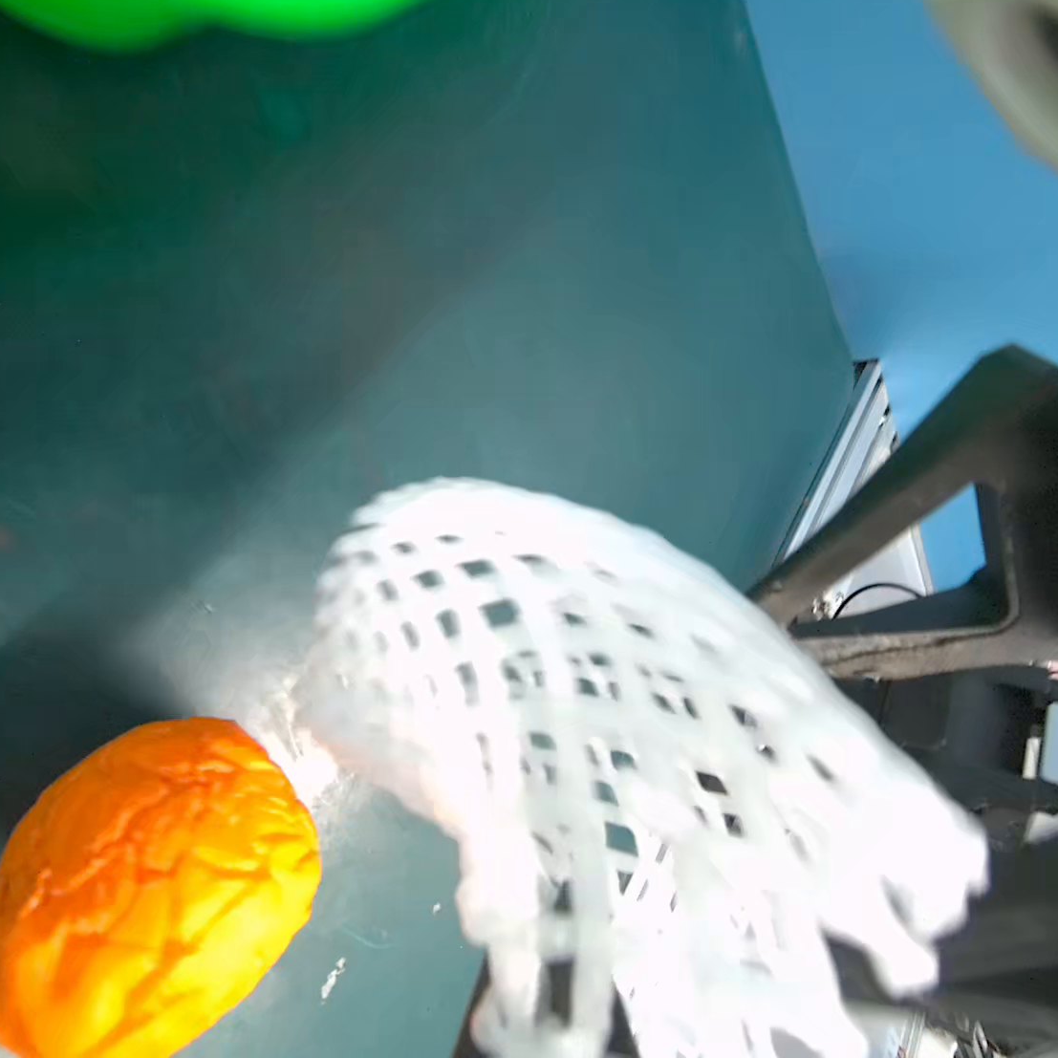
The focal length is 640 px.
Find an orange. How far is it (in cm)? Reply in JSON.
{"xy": [158, 876], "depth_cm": 13.2}
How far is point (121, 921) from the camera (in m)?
0.128
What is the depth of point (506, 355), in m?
0.260
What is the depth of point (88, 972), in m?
0.124
